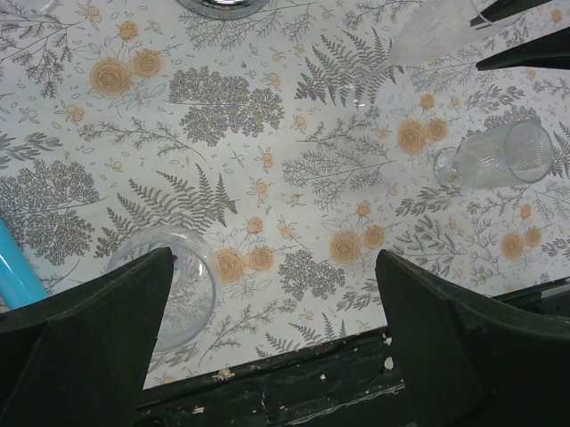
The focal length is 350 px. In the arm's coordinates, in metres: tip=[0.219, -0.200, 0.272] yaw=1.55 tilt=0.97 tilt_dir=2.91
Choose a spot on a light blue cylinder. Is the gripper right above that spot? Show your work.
Light blue cylinder: at (22, 289)
Spot straight below the gripper: (212, 245)
Offset right in the image ≈ -0.175 m
Offset up in the image ≈ -0.040 m
Image right, in the arm's axes = (cos(yaw), sin(yaw)) = (cos(1.55), sin(1.55)) = (0.021, 1.000)
Image up, in the arm's axes = (-sin(yaw), cos(yaw)) = (-1.000, 0.021)
Move = offset right * image right + offset up * image up = -0.175 * (0.021, 1.000) + (-0.040) * (-1.000, 0.021) = (0.036, -0.176) m
New position = tip + move = (0.219, -0.200) + (0.036, -0.176) = (0.255, -0.376) m
Distance to move = sqrt(0.036^2 + (-0.176)^2) = 0.180 m
Lined up (within 0.02 m)? 0.180 >= 0.02, so no
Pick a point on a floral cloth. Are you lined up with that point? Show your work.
Floral cloth: at (149, 113)
Spot straight below the gripper: (212, 245)
Offset right in the image ≈ -0.070 m
Offset up in the image ≈ 0.143 m
Image right, in the arm's axes = (cos(yaw), sin(yaw)) = (cos(1.55), sin(1.55)) = (0.021, 1.000)
Image up, in the arm's axes = (-sin(yaw), cos(yaw)) = (-1.000, 0.021)
Move = offset right * image right + offset up * image up = -0.070 * (0.021, 1.000) + 0.143 * (-1.000, 0.021) = (-0.144, -0.067) m
New position = tip + move = (0.219, -0.200) + (-0.144, -0.067) = (0.075, -0.267) m
Distance to move = sqrt((-0.144)^2 + (-0.067)^2) = 0.159 m
Lined up (within 0.02 m)? 0.159 >= 0.02, so no
